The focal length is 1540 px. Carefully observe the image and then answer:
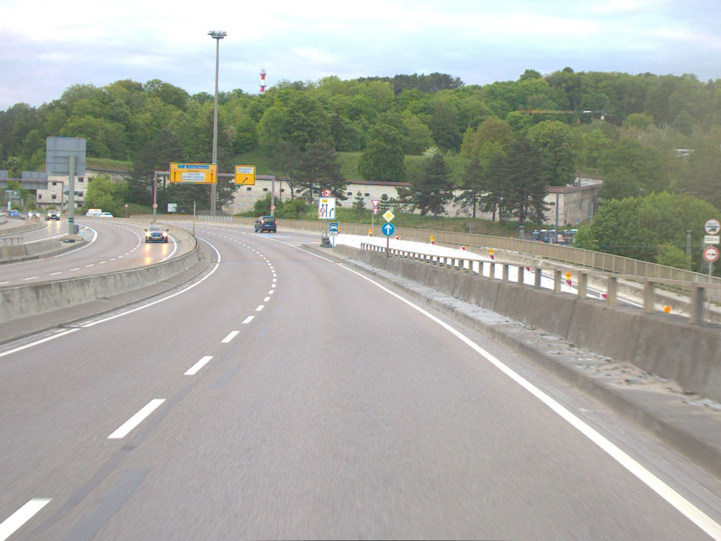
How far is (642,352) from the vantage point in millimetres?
16907

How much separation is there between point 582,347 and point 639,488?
1070 centimetres

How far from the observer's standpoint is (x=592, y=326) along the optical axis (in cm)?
2057

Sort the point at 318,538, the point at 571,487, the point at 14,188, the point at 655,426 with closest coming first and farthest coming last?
the point at 318,538 → the point at 571,487 → the point at 655,426 → the point at 14,188

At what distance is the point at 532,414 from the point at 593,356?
4.76 m

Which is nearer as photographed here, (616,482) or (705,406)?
(616,482)

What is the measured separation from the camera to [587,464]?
10.9 m

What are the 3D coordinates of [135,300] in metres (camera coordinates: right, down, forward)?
(-5.51, 0.71, 37.81)

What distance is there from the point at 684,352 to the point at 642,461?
4.33 meters

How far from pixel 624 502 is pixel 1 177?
236ft

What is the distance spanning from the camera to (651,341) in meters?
16.7

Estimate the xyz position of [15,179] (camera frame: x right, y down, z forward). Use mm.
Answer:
(-17462, -4596, 78245)

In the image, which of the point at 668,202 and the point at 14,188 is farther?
the point at 14,188

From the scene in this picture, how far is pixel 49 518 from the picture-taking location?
28.3 ft

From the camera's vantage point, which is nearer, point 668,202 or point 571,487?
point 571,487

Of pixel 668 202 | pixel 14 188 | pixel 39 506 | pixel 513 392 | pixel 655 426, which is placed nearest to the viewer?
pixel 39 506

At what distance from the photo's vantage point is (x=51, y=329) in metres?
25.9

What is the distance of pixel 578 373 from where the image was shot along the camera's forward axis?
17118mm

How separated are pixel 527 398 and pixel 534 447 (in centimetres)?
375

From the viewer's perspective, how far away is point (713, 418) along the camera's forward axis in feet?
40.0

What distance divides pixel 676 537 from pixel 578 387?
8368 millimetres

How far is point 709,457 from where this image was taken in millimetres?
10605

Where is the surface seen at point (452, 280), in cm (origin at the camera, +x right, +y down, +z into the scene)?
(270, 28, 4522)
